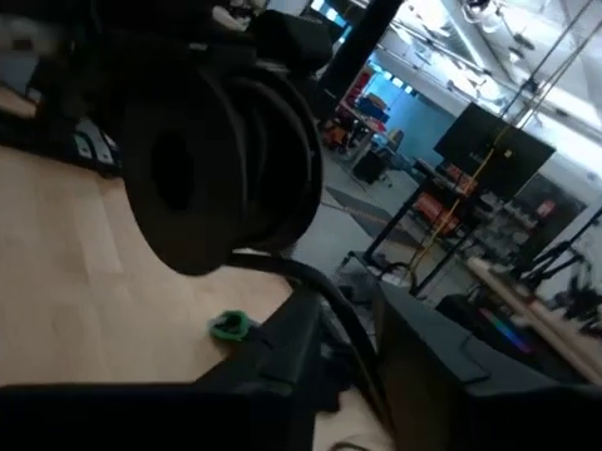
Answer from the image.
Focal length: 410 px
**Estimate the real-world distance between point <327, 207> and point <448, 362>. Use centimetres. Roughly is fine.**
About 424 cm apart.

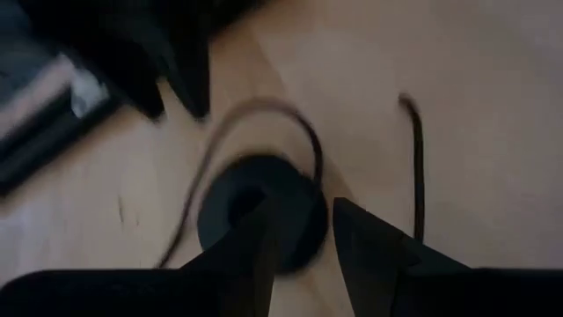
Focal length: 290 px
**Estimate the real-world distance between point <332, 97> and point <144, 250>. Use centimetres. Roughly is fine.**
About 18 cm apart.

